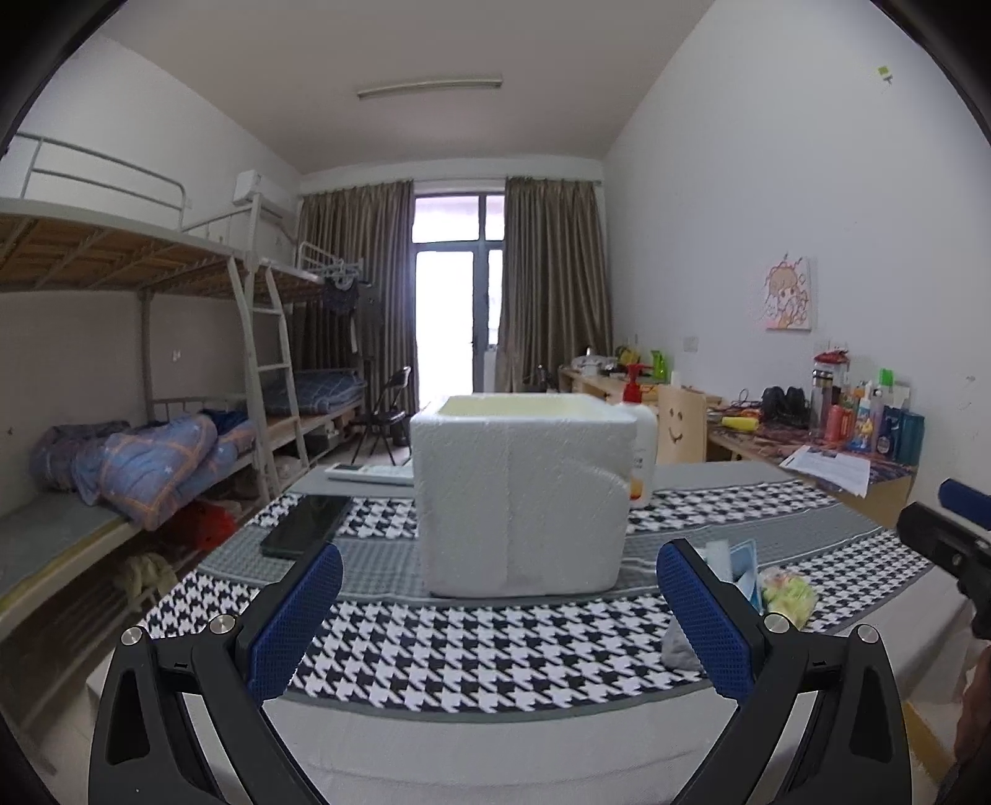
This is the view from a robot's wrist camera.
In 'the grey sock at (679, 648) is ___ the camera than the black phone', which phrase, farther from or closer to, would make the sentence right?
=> closer to
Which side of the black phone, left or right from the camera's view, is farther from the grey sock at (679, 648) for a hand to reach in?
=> left
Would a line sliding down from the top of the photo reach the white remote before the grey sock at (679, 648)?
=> yes
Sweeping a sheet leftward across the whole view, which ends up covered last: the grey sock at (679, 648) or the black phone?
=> the black phone
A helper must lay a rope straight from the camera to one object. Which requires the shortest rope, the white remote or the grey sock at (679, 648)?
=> the grey sock
